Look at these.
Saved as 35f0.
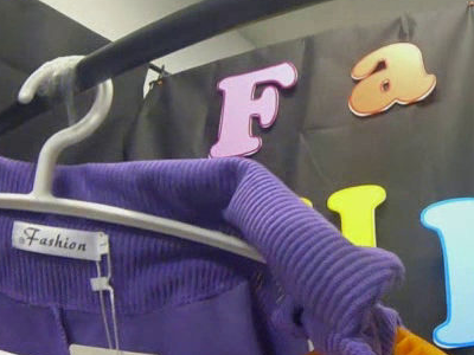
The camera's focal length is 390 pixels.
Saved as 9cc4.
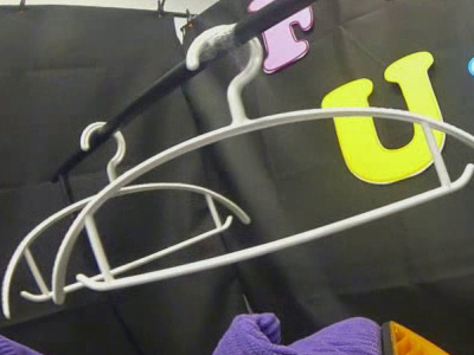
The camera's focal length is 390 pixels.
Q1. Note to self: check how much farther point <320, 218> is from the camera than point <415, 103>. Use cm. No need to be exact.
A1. 16 cm, approximately.

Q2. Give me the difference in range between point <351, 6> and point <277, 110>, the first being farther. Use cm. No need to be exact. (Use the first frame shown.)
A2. About 132 cm.

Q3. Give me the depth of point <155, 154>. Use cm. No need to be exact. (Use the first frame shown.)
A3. 123 cm or so.

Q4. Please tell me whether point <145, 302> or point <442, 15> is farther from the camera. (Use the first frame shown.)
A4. The more distant is point <442, 15>.

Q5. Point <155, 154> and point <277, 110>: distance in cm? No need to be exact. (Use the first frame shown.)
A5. That's roughly 44 cm.

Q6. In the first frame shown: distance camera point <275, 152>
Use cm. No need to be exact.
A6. Maybe 98 cm.

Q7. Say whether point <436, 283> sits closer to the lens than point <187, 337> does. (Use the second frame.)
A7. yes

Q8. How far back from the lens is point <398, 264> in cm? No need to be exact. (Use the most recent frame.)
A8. Roughly 74 cm from the viewpoint.

